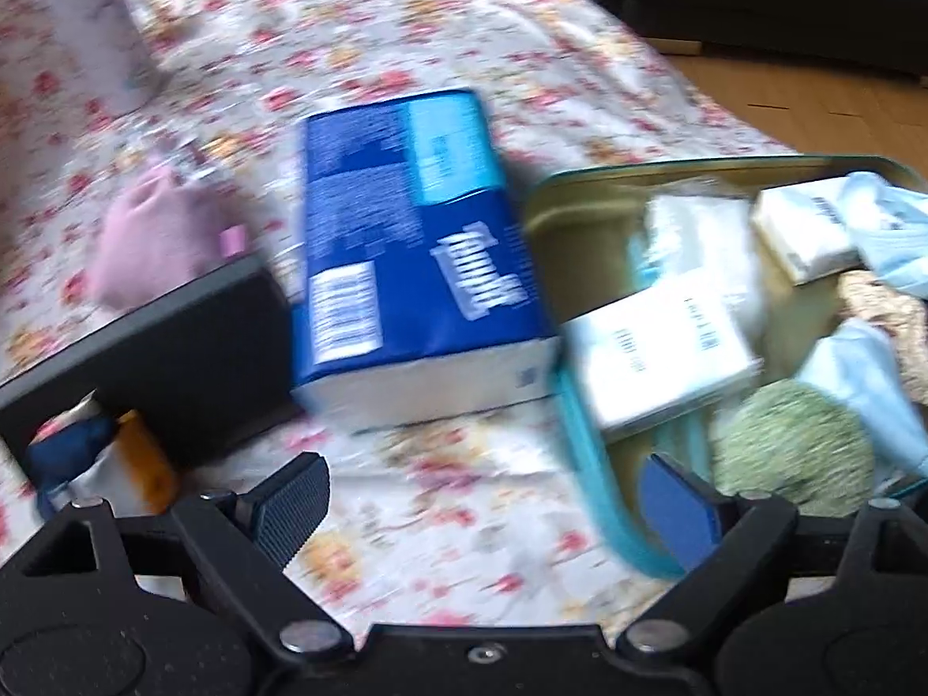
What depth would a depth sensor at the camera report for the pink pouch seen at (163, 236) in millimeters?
approx. 272 mm

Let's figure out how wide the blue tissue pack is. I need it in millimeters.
approx. 90 mm

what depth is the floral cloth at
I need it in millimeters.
approx. 479 mm

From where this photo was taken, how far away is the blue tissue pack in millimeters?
approx. 222 mm

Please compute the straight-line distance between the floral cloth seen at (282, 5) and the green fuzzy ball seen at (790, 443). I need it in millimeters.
approx. 546 mm

